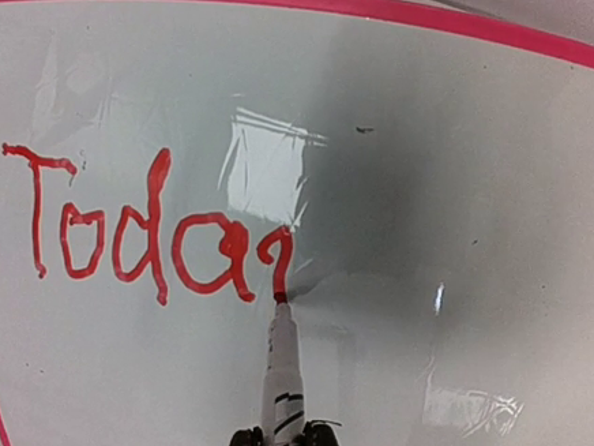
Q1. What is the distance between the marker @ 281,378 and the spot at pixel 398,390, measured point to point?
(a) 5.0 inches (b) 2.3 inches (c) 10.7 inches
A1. b

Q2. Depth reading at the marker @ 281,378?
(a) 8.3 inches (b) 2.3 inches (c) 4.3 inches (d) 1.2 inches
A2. c

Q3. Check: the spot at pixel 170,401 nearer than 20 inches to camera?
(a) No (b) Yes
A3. b

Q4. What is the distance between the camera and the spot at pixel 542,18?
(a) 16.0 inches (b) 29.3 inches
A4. a

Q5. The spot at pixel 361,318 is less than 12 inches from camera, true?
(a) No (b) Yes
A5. b

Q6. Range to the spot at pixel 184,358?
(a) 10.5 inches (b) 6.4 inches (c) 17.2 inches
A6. b

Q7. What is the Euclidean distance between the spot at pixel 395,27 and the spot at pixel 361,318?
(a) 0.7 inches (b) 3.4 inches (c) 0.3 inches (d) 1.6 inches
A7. b

